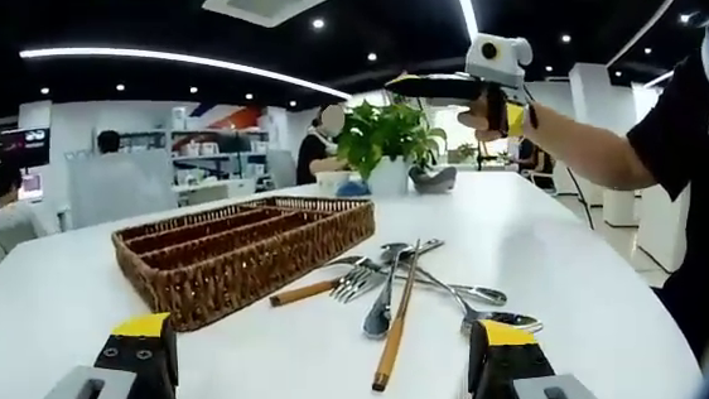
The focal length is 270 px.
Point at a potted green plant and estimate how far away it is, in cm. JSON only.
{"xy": [382, 139], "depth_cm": 76.2}
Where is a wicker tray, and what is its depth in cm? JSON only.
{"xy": [201, 265], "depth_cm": 18.2}
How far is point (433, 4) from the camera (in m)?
2.34
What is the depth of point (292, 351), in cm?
15.4
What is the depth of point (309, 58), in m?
3.89
